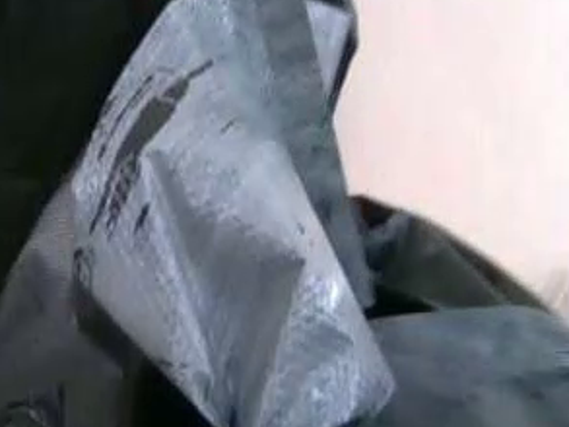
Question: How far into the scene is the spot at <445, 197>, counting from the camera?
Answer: Approximately 22.6in

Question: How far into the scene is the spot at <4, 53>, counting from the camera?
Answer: Approximately 11.6in

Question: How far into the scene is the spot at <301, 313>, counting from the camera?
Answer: Approximately 4.1in

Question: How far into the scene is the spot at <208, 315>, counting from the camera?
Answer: Approximately 4.2in

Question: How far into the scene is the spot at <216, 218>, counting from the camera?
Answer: Approximately 4.2in

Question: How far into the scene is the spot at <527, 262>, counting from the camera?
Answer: Approximately 26.8in

